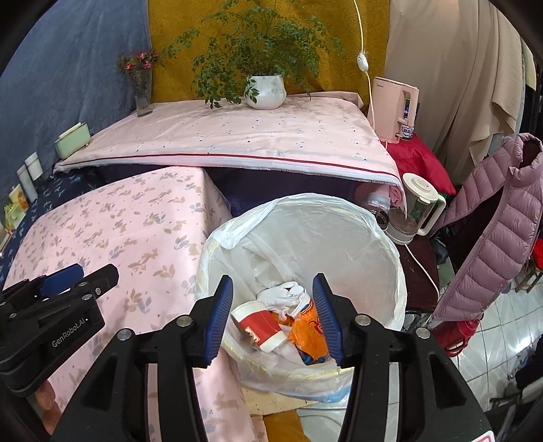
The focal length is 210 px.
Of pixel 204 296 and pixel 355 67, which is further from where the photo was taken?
pixel 355 67

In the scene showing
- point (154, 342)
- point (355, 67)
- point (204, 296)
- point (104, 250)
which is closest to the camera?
point (154, 342)

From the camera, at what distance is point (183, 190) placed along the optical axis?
38.3 cm

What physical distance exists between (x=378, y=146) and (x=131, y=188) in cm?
61.4

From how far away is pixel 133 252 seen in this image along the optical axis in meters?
0.270

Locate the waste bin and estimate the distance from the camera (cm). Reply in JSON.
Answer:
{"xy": [390, 245], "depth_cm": 25.0}

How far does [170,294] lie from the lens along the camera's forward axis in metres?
0.222

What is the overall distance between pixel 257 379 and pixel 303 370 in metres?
0.057

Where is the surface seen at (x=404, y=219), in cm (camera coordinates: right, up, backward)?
(44.5, 3.1, -61.4)

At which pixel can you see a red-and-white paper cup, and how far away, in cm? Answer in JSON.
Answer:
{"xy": [261, 326], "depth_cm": 30.6}

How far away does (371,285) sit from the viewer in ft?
0.949

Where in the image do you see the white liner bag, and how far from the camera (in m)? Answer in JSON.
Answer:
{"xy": [305, 217], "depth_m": 0.336}

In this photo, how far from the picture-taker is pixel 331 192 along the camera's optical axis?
61.9cm

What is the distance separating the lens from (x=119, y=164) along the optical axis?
50.2cm

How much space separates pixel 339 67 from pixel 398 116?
355 mm

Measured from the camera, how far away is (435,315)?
1.668 ft

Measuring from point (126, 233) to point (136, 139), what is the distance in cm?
45.6

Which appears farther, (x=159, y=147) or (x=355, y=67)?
(x=355, y=67)

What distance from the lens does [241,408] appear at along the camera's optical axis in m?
0.149

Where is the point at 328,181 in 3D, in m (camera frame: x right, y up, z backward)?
(0.163, 0.139, -0.590)

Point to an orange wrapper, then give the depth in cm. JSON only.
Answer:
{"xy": [307, 332], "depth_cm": 32.9}
